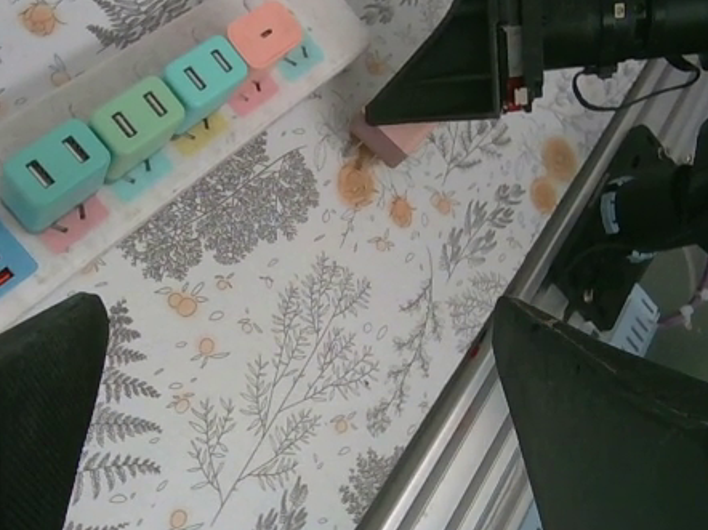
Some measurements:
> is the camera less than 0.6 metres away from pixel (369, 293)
yes
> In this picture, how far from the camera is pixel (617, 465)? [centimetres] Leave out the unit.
9.5
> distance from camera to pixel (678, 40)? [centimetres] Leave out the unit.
34.2
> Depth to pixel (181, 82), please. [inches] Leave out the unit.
11.0
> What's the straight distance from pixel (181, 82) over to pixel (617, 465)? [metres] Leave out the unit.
0.246
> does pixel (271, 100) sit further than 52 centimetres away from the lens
no
